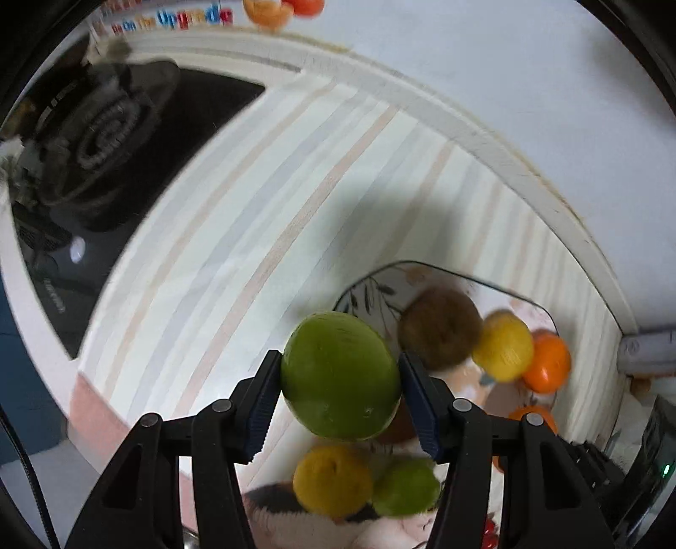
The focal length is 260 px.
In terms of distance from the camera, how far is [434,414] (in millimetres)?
71

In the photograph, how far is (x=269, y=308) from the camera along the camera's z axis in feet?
0.68

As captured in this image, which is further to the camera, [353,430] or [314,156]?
[314,156]

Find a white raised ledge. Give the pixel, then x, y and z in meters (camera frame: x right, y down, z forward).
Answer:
(465, 123), at (0.143, -0.186, 0.226)

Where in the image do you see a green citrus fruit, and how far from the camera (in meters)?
(340, 376), 0.093 meters

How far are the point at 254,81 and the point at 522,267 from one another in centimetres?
40.7

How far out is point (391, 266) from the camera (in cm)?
19.8

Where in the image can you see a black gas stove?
(106, 139)

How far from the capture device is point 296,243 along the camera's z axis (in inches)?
8.65

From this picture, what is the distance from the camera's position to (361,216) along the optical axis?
231 mm

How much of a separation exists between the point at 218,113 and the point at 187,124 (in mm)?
40

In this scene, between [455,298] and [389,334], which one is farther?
[389,334]

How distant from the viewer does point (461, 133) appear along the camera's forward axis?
0.798ft

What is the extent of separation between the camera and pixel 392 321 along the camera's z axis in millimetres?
211

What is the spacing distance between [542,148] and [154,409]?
1.600 feet

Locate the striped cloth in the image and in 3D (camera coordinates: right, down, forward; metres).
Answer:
(254, 220), at (-0.077, -0.060, 0.218)

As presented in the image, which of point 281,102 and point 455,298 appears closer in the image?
point 455,298

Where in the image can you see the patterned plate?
(368, 292)

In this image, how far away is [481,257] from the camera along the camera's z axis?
242 millimetres

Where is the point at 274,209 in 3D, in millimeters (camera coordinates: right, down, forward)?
(-59, -70, 222)

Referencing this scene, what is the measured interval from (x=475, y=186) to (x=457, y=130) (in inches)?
2.83

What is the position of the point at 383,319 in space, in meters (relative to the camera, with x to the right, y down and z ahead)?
(0.036, 0.027, 0.210)
